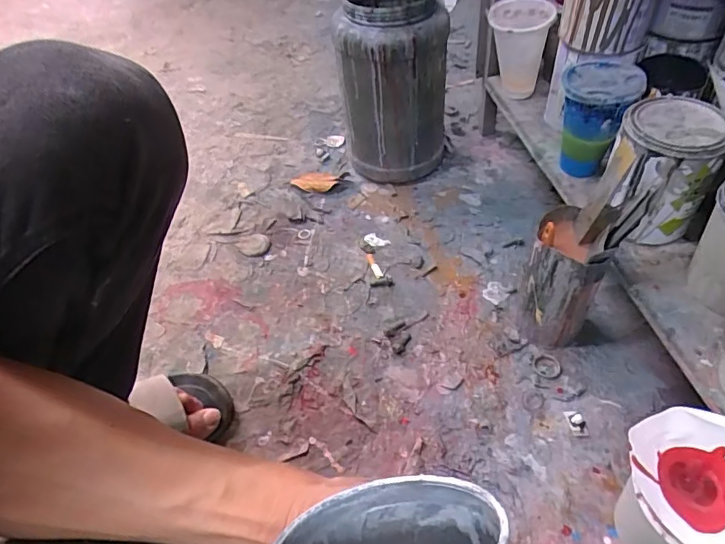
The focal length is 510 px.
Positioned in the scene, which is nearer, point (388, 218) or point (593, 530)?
point (593, 530)

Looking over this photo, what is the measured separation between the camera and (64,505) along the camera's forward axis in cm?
29.2

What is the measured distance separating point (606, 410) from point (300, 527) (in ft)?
1.639

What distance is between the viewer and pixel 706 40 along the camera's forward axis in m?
0.609

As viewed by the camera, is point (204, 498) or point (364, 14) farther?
point (364, 14)

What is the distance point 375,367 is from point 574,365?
0.246m

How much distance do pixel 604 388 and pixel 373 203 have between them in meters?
0.442

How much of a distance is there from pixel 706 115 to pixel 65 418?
2.049 ft

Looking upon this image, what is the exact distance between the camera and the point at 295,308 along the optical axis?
0.724m

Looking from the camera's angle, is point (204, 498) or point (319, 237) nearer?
point (204, 498)

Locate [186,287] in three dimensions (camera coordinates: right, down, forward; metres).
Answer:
(-0.258, 0.022, 0.759)

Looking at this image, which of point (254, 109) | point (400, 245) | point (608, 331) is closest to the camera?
point (608, 331)

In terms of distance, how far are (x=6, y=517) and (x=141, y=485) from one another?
0.071 meters

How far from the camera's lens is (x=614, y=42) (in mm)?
616

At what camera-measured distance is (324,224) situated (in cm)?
83.1

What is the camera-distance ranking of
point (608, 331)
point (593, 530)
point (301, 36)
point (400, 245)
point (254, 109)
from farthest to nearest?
1. point (301, 36)
2. point (254, 109)
3. point (400, 245)
4. point (608, 331)
5. point (593, 530)

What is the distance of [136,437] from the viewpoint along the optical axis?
310 mm

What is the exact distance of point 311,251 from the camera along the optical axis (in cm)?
79.0

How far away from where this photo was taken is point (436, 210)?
0.825 meters

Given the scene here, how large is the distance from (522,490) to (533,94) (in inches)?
23.10

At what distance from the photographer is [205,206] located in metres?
0.880

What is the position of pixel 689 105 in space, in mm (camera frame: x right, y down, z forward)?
(349, -178, 529)

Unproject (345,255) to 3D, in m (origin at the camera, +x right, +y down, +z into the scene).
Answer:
(-0.025, -0.026, 0.779)
